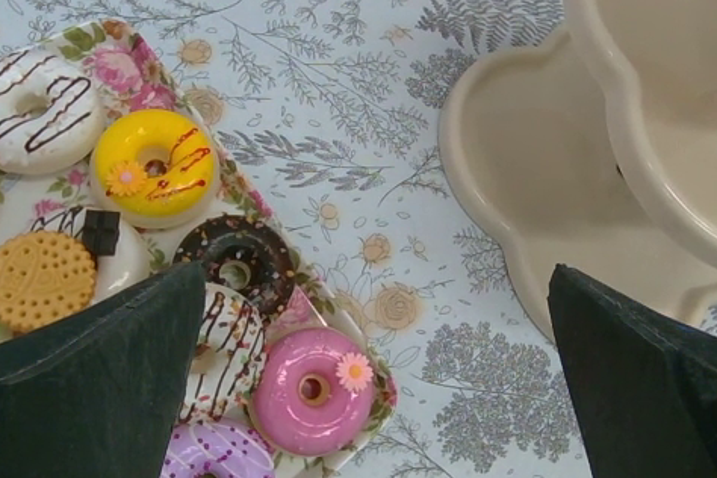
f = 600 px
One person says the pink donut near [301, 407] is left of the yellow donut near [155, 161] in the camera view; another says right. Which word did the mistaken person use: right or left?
Left
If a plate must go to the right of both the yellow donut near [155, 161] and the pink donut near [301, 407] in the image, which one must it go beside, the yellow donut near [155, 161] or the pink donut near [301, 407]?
The pink donut
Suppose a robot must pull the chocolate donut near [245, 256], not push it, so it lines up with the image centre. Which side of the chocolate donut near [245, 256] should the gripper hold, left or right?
Right
